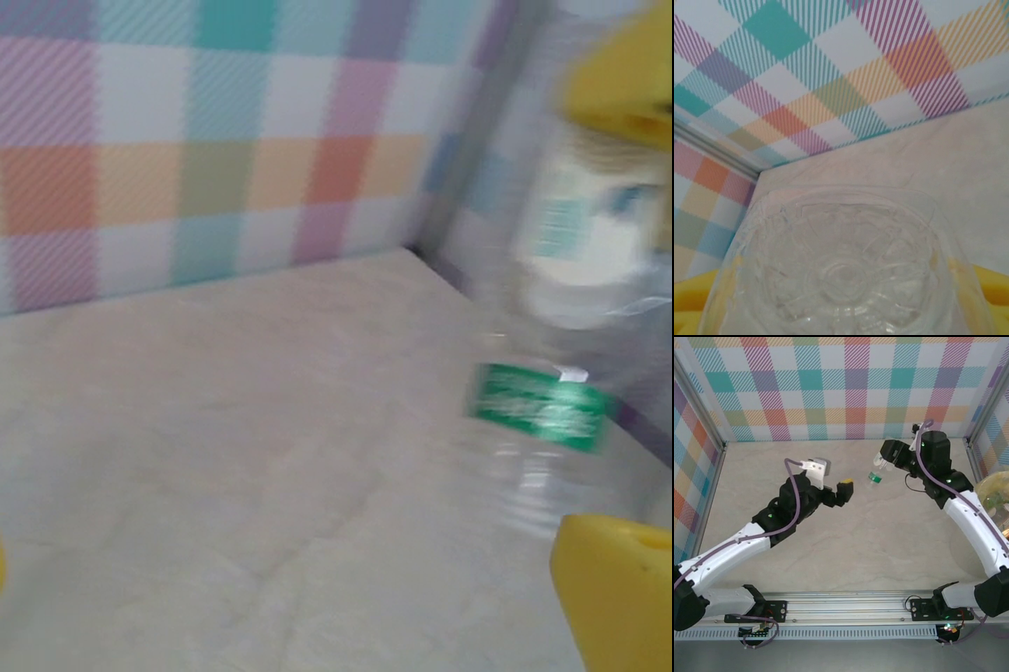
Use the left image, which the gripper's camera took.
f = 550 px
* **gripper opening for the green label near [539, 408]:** 20 millimetres
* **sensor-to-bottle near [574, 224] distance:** 160 millimetres
